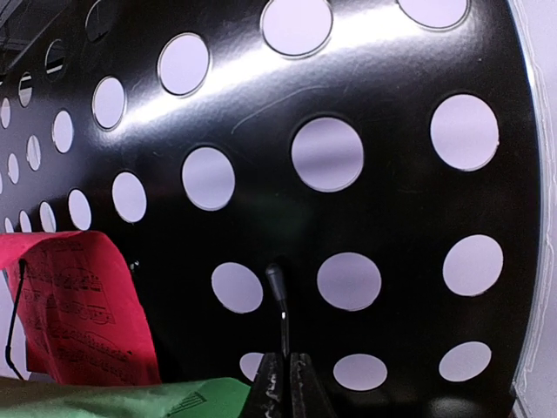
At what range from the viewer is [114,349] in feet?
0.47

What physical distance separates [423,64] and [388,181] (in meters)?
0.04

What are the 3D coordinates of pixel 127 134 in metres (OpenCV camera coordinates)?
(-0.066, -0.031, 0.111)

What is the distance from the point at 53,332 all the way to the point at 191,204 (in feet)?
0.56

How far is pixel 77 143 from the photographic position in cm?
12.2

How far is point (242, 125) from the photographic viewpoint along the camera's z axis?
9.6 centimetres

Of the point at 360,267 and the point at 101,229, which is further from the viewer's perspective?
the point at 101,229

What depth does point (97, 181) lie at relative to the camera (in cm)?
12.3

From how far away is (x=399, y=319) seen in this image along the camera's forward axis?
0.10 m

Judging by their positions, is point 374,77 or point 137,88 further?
point 137,88

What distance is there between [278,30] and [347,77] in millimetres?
28

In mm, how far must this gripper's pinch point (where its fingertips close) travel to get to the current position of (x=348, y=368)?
31

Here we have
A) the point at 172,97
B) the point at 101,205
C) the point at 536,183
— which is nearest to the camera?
the point at 536,183

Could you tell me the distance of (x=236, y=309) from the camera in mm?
115

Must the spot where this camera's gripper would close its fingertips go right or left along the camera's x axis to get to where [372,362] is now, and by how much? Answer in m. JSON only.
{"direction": "right", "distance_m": 0.034}

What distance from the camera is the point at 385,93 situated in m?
0.08

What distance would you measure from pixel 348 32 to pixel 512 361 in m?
0.14

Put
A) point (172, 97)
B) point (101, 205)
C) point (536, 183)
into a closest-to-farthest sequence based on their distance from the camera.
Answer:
point (536, 183)
point (172, 97)
point (101, 205)

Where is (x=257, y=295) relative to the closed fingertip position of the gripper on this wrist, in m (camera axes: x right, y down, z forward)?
(-0.011, -0.021, 0.018)

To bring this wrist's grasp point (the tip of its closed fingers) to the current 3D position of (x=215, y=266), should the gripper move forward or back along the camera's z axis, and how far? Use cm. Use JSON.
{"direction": "forward", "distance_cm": 2.1}

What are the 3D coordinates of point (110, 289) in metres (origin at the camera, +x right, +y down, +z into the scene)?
(-0.087, 0.042, 0.129)

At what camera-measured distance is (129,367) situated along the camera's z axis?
5.66 inches

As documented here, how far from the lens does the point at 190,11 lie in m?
0.09

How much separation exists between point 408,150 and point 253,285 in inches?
2.87

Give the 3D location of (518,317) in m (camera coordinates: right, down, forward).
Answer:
(0.088, 0.041, 0.080)

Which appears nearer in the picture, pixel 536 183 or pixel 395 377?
pixel 536 183

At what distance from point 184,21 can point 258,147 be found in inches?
2.29
